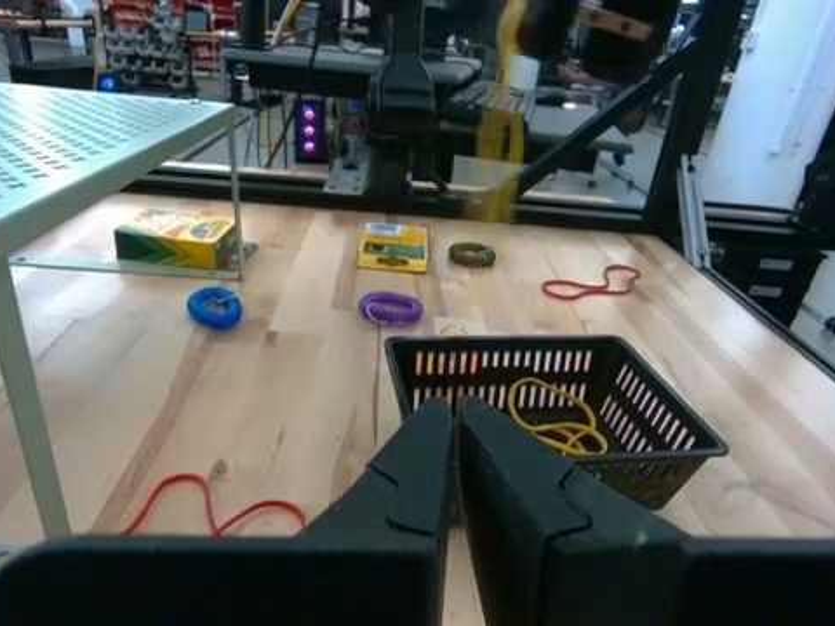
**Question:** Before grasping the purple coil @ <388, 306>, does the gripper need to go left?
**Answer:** Yes.

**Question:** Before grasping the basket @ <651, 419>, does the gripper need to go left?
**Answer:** No.

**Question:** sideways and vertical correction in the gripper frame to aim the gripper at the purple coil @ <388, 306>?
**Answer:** Left 2.4 centimetres; down 10.3 centimetres.

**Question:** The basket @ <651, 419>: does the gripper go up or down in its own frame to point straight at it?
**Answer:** Down.

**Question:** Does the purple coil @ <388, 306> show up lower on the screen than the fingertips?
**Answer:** No.

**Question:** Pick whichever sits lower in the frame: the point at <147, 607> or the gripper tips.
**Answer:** The point at <147, 607>.

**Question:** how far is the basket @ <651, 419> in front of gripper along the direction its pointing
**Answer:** 18.5 centimetres.

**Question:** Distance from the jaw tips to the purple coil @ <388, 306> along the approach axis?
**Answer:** 37.0 centimetres.

